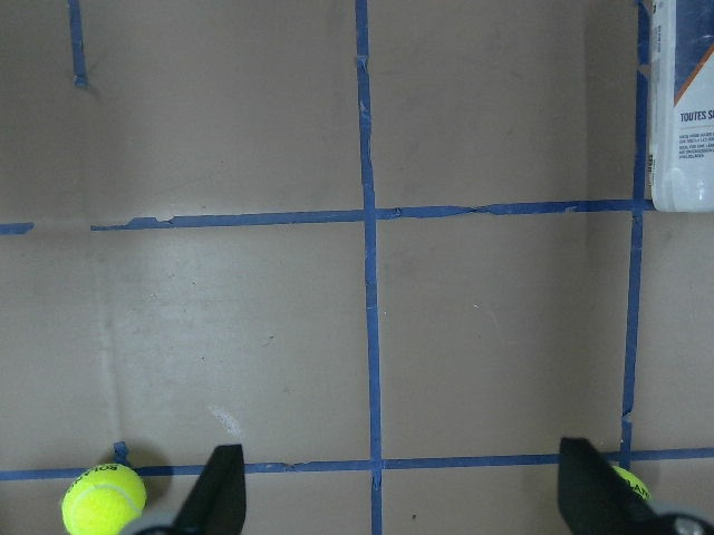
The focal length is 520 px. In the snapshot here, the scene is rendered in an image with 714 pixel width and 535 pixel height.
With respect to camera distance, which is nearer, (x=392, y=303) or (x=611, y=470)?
(x=611, y=470)

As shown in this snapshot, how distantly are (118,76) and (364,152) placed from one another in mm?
219

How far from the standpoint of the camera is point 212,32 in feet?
1.42

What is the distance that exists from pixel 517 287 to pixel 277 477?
289 millimetres

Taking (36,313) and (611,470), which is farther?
(36,313)

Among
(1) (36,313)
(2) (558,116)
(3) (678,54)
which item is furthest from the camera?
(1) (36,313)

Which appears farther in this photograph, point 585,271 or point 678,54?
point 585,271

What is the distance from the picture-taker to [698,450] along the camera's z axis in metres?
0.49

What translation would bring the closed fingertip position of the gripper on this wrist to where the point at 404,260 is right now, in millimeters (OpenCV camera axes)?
(26, -63, 302)

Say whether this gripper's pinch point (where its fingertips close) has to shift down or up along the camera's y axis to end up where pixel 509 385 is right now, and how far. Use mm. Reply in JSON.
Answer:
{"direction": "down", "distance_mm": 53}

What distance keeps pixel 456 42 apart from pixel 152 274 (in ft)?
1.10

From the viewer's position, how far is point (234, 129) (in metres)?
0.45

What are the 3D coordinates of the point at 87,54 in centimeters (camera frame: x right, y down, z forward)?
(-23.5, -17.9, 43.6)

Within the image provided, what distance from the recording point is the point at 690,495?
0.49 meters

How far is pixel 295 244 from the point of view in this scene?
1.509ft

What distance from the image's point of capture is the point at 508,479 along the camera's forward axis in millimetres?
493

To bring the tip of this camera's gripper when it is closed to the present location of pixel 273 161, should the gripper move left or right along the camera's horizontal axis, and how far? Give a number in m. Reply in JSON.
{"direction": "left", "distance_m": 0.089}

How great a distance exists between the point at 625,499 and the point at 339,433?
397 mm

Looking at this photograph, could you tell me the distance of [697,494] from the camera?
0.49 m

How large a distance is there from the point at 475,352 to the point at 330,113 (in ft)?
0.82

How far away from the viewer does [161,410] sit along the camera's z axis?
48.4cm

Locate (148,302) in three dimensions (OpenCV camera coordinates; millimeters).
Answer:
(-195, 35, 469)

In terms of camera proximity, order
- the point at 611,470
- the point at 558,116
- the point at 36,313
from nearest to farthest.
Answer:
the point at 611,470
the point at 558,116
the point at 36,313

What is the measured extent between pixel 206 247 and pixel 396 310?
17.9cm

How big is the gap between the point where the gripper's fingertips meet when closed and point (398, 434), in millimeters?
343

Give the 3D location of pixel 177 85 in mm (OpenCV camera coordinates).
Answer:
(-159, -153, 440)

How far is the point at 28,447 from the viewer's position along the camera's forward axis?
491 millimetres
